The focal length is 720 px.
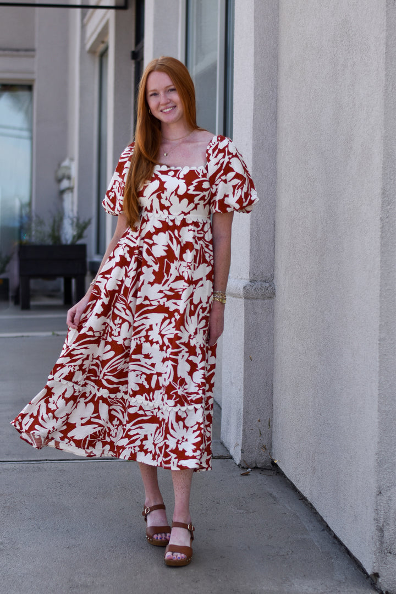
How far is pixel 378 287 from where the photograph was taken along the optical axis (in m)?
2.12

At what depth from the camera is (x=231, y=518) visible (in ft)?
9.18

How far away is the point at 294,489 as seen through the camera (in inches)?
122

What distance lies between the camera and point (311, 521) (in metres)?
2.78

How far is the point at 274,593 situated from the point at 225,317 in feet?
5.58

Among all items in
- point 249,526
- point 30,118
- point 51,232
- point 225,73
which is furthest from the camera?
point 30,118

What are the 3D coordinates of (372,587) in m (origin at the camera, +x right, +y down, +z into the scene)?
(0.54, 0.91, 2.24)

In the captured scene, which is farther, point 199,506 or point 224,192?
point 199,506

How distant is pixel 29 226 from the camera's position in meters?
11.3

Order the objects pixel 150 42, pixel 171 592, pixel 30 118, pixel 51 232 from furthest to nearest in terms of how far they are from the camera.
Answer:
pixel 30 118, pixel 51 232, pixel 150 42, pixel 171 592

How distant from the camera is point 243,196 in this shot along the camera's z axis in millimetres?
2438

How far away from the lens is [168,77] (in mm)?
2457

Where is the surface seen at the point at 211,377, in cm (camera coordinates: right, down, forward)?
(5, 28, 249)

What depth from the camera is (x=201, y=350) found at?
244cm

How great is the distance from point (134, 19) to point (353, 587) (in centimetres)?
744

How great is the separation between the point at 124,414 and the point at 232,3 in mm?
3244

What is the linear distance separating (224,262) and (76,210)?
333 inches

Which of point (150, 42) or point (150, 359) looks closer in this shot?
point (150, 359)

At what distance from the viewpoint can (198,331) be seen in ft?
8.00

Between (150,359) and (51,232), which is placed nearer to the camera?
(150,359)

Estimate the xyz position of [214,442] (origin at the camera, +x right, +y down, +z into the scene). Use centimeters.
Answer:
(9, 77, 378)

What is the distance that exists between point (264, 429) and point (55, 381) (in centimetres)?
119

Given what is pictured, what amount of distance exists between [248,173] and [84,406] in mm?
1008
